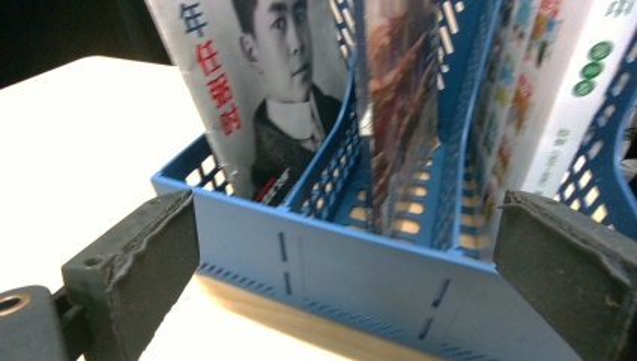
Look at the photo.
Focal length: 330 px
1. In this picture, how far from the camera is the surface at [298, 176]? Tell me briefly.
The camera depth at the surface at [298, 176] is 28.7 centimeters.
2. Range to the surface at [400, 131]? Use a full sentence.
In this image, the depth of the surface at [400, 131] is roughly 21.2 centimeters.
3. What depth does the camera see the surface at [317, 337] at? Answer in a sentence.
The distance from the camera to the surface at [317, 337] comes out to 20.5 centimeters.
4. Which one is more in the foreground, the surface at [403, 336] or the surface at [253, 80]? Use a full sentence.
Between the surface at [403, 336] and the surface at [253, 80], the one that comes first in depth is the surface at [403, 336].
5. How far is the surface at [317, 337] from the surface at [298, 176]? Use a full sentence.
The real-world distance between the surface at [317, 337] and the surface at [298, 176] is approximately 13.2 centimeters.
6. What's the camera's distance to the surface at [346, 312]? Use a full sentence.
The z-distance from the camera to the surface at [346, 312] is 19.7 centimeters.
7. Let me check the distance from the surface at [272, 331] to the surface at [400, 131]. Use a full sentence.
The distance separating the surface at [272, 331] and the surface at [400, 131] is roughly 15.3 centimeters.
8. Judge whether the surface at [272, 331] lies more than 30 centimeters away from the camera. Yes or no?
no
